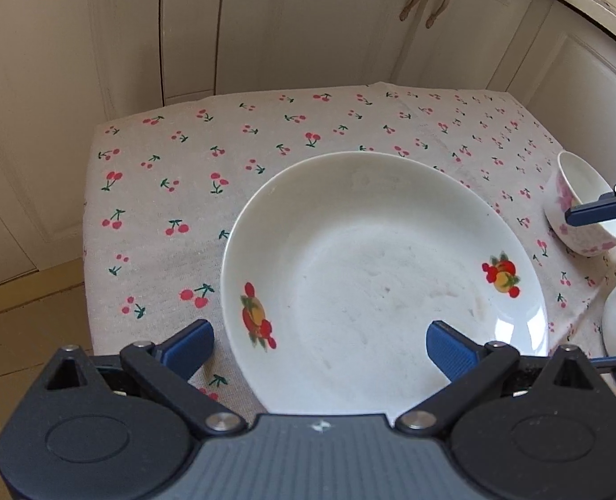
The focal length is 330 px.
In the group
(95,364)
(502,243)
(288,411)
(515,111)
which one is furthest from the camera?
(515,111)

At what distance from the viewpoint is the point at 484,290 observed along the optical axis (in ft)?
0.630

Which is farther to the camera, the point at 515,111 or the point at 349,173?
the point at 515,111

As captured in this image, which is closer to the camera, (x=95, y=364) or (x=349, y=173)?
(x=95, y=364)

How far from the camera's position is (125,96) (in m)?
0.414

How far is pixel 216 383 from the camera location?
0.143 meters

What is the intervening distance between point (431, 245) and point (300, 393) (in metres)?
0.132

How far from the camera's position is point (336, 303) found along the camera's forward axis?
17.7 centimetres

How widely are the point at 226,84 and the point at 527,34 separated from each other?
2.556 feet

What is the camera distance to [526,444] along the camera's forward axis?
4.5 cm

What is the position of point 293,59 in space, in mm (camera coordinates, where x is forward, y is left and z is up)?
(506, 28, 326)

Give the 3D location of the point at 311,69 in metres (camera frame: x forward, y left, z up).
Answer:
(0.540, -0.004, 0.325)

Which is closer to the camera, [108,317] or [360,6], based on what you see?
[108,317]

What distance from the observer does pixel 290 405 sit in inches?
4.75

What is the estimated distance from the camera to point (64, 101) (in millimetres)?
358

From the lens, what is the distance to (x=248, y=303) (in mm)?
145

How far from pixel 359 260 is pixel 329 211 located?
0.112 ft

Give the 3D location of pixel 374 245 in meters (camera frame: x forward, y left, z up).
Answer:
(0.204, -0.041, 0.003)

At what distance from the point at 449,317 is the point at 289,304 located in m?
0.095

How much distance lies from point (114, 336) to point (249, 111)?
199 mm

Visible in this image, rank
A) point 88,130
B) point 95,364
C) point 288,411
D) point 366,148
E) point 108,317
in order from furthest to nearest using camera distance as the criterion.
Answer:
point 88,130, point 366,148, point 108,317, point 288,411, point 95,364

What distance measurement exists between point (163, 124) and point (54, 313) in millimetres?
696

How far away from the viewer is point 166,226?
18.4 cm
